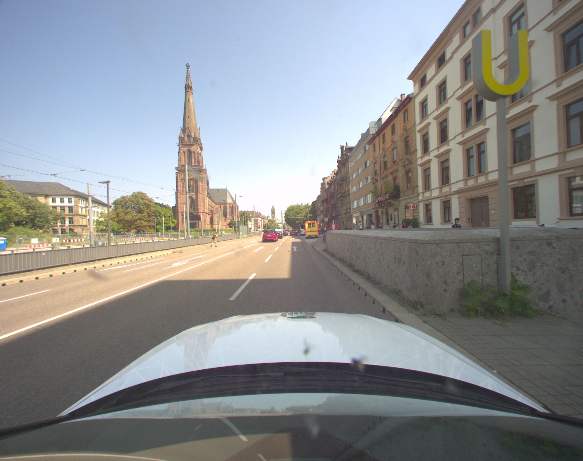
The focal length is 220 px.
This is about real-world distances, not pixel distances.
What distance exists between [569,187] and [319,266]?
1305cm

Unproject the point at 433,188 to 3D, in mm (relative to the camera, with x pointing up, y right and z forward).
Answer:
(3827, 13014, 20657)

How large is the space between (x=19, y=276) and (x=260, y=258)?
9.73 metres

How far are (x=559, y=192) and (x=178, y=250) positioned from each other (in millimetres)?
26305

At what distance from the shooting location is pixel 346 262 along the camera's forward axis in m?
9.07

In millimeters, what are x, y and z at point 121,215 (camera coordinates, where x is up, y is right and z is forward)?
(4925, -63566, 79715)

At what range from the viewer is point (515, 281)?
3.69 meters

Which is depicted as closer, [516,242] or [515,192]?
[516,242]

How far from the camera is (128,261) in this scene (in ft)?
45.3

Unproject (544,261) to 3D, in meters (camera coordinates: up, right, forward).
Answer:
(-0.53, 4.19, 3.68)

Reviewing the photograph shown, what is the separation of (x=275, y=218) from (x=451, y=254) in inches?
2772

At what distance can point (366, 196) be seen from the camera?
130ft

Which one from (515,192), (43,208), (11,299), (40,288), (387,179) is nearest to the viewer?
(11,299)

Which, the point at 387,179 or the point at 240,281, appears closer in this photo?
the point at 240,281

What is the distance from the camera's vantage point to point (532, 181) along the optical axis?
12.1 meters

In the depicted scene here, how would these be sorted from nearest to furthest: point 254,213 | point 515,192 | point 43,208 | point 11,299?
point 11,299
point 515,192
point 254,213
point 43,208

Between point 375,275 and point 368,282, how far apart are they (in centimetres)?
33

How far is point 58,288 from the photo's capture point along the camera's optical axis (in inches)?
268

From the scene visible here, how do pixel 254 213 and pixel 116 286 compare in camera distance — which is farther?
pixel 254 213

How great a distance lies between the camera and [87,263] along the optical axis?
37.9 feet

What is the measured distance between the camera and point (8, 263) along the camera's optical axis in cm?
850

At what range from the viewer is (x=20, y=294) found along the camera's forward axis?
20.2ft

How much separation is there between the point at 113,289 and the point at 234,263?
479 centimetres
